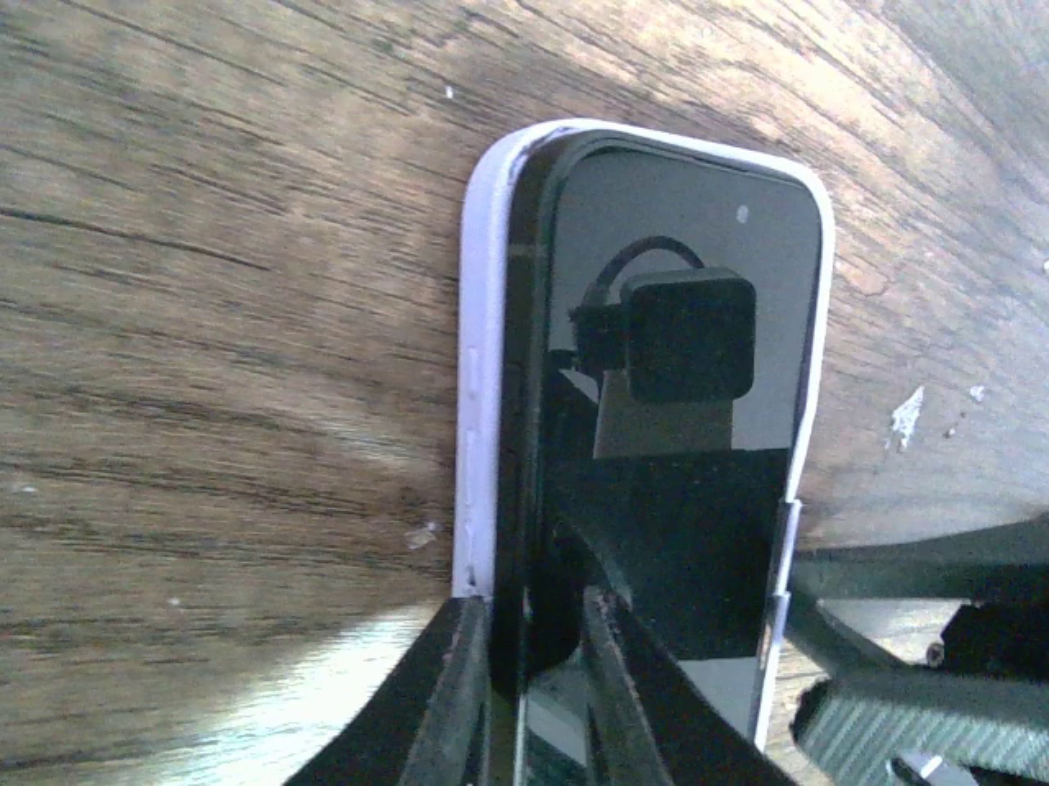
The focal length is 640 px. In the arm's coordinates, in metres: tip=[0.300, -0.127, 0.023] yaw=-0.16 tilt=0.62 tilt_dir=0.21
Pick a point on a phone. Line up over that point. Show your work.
Phone: at (646, 269)
Spot straight below the gripper: (531, 629)
Gap right in the picture ≈ 0.022 m
Gap up in the picture ≈ 0.052 m
Picture right, in the arm's axes = (cos(yaw), sin(yaw)) = (cos(-0.16), sin(-0.16)) = (0.987, -0.159)
Picture up, in the arm's axes = (-sin(yaw), cos(yaw)) = (0.159, 0.987)
Move = gap right × picture right + gap up × picture up = 0.022 × (0.987, -0.159) + 0.052 × (0.159, 0.987) = (0.030, 0.048) m
New position = tip + move = (0.300, -0.127) + (0.030, 0.048) = (0.330, -0.079) m
Length of the move = √(0.030² + 0.048²) = 0.057 m
Lined up before the move (within 0.02 m)? 0.057 ≥ 0.02, so no
